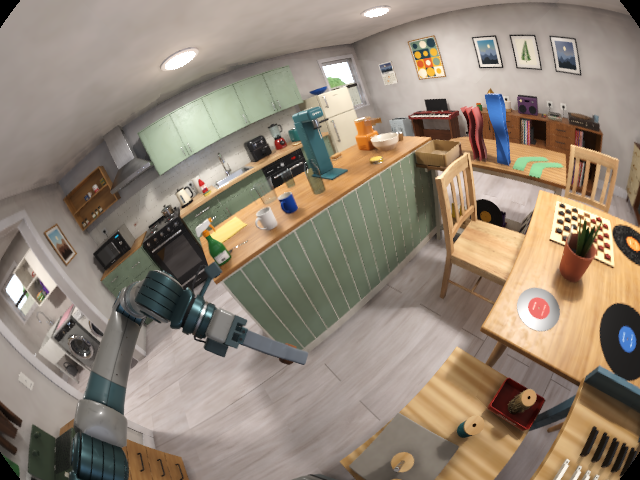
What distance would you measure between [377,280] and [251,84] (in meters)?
2.775

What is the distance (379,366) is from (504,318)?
0.927 m

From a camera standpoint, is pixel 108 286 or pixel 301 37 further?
pixel 301 37

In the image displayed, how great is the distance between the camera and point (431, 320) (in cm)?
137.1

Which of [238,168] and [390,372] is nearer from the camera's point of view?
[390,372]

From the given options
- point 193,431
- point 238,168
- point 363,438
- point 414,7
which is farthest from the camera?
point 238,168

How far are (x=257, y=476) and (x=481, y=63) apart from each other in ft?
15.301

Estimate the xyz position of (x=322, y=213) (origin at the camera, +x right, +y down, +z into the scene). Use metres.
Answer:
(0.013, -0.135, 1.174)

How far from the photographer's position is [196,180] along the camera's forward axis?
262.6 cm

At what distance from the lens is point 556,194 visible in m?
0.815

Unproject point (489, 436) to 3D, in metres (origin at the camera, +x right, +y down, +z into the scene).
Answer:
(0.533, 0.618, 0.393)

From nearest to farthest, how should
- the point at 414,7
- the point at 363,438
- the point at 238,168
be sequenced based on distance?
the point at 363,438 → the point at 414,7 → the point at 238,168

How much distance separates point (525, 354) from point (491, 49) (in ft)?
11.235

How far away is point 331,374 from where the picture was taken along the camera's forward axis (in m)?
1.323

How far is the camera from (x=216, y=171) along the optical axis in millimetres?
2889

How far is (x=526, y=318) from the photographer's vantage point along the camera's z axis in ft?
1.613

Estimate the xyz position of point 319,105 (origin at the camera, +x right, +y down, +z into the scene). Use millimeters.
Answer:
(-7, -1852, 2819)

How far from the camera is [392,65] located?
118.79 inches

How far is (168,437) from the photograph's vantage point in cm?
108.9

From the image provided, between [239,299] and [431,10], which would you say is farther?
[431,10]

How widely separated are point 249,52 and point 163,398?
3.781 meters

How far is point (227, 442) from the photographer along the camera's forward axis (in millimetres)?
1048

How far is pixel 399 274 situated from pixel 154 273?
177.5cm
